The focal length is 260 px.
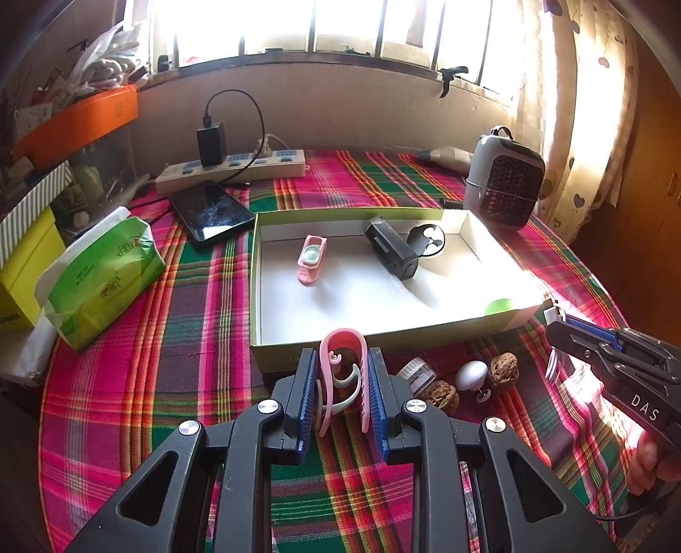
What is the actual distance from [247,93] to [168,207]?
11.30 inches

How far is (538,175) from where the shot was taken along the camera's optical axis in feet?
0.846

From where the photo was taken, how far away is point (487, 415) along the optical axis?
15.3 cm

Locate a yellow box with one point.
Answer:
(21, 255)

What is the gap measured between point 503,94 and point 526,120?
0.170 m

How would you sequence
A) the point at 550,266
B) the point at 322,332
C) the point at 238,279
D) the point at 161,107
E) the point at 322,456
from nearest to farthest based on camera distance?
the point at 322,456, the point at 322,332, the point at 238,279, the point at 550,266, the point at 161,107

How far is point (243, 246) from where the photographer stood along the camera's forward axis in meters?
0.254

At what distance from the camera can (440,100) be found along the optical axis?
0.464m

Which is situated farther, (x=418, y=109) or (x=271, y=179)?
(x=418, y=109)

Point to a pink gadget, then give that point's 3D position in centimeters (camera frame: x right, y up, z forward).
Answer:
(312, 260), at (-2.3, 2.4, 21.4)

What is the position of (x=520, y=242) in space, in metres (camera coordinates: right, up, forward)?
(0.271, 0.070, 0.322)

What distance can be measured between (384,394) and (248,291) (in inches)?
6.52

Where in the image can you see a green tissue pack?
[102,277]

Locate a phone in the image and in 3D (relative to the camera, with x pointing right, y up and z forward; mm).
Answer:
(211, 211), at (-158, 96, 286)

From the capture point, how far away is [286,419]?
0.072 m

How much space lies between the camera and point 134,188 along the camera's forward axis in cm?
36.4

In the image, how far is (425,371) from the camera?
5.88 inches

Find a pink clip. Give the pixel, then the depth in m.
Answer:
[344,340], 0.121 m

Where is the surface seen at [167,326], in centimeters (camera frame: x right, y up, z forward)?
(-14.3, -3.1, 18.2)

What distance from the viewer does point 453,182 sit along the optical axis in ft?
1.477

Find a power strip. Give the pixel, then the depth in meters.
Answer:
(232,168), 0.349 meters

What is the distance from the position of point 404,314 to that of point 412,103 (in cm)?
52.0

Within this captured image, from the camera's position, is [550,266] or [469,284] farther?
[550,266]
